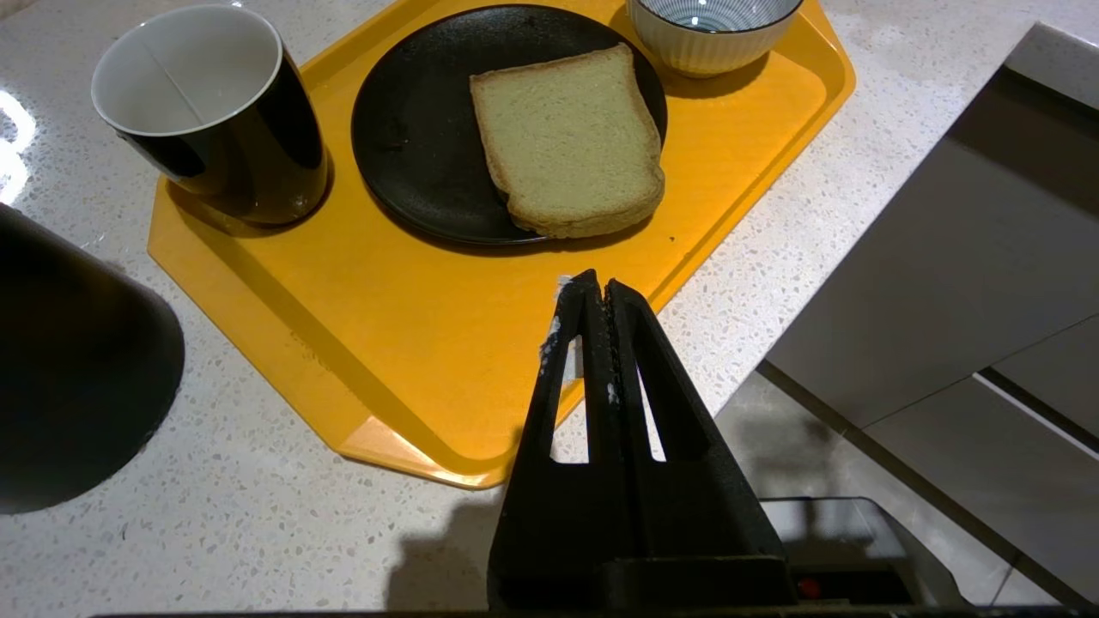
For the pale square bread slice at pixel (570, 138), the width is 10 cm.
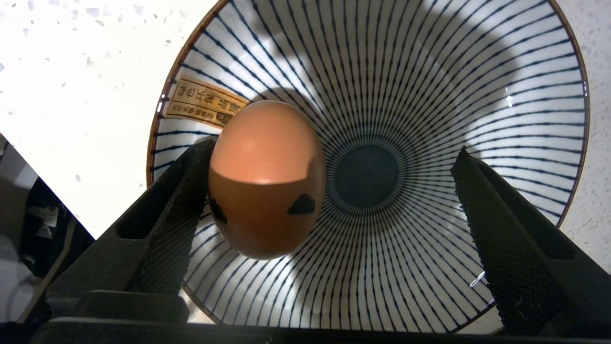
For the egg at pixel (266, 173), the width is 4 cm.
